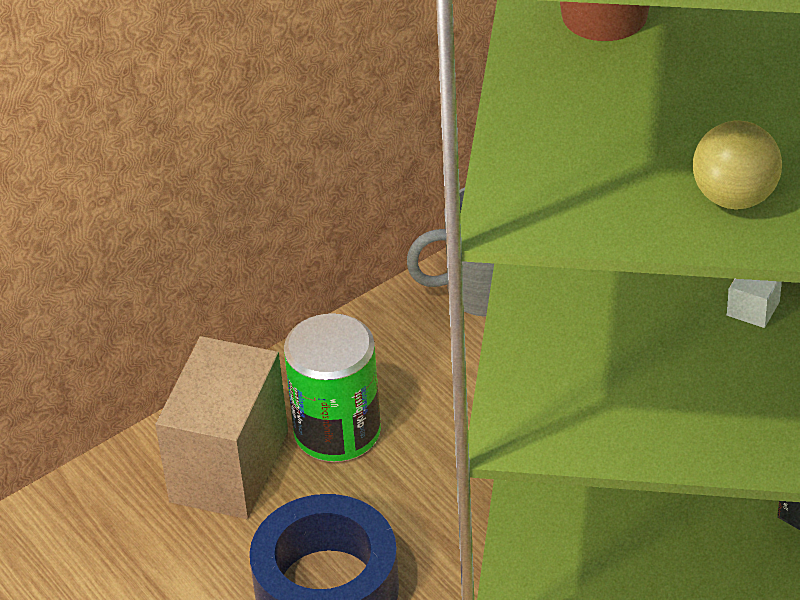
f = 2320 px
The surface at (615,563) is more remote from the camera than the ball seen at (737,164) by 0.38 m.
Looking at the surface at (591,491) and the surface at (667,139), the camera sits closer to the surface at (667,139).
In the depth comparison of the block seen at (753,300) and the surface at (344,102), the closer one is the block seen at (753,300).
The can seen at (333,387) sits 1.88 m from the camera.
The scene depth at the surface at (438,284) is 2.06 m.
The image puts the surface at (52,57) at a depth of 1.92 m.
